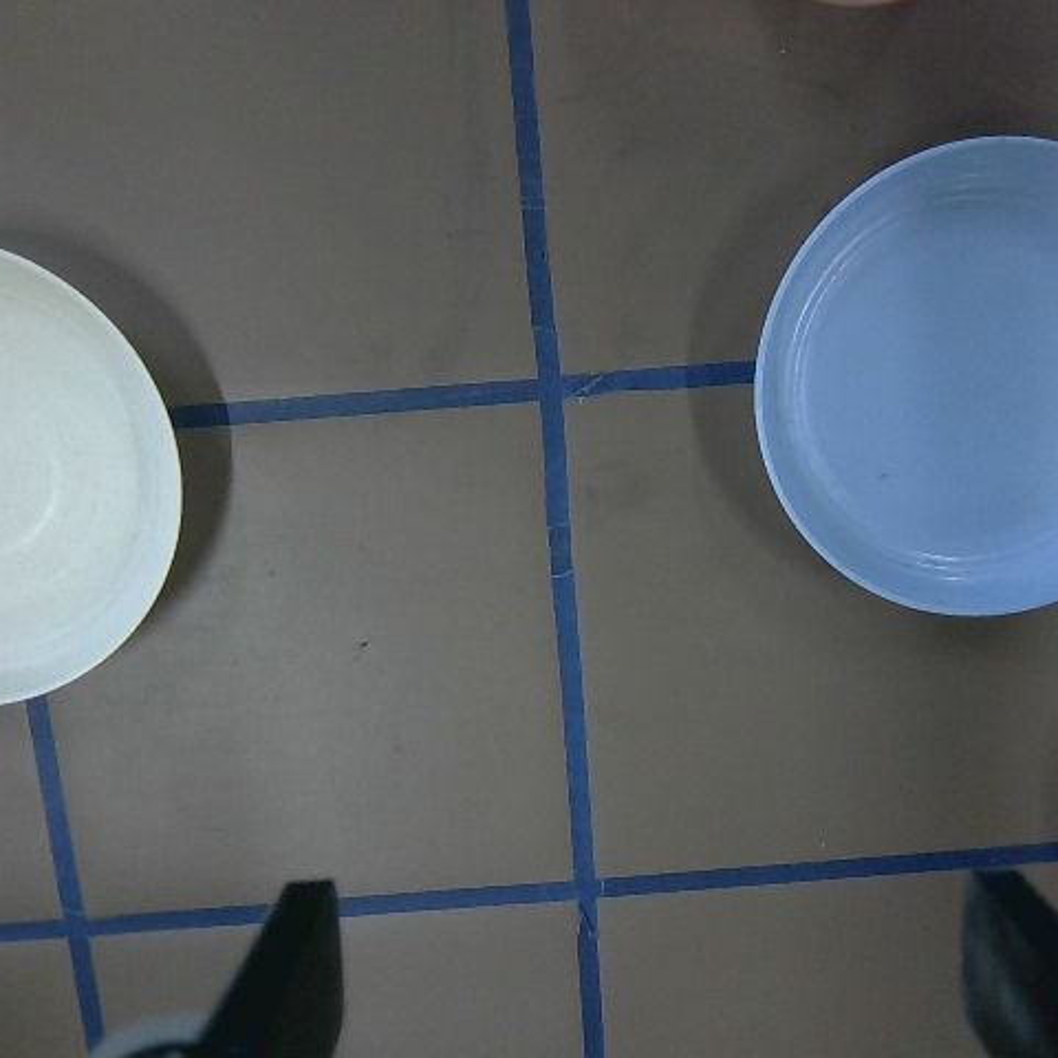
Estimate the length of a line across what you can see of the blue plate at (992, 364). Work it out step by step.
Real size ≈ 20.2 cm
Opposite edges: (990, 139), (990, 613)
Apparent size = 613 - 139 = 474 px
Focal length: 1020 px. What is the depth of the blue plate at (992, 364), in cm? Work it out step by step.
Distance = focal length × real size / apparent size = 1020 × 20.2 / 474 = 43.5 cm
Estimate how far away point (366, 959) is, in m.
0.499
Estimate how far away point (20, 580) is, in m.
0.458
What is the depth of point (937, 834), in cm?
49.3
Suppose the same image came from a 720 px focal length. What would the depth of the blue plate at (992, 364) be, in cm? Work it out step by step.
Distance = focal length × real size / apparent size = 720 × 20.2 / 474 = 30.7 cm
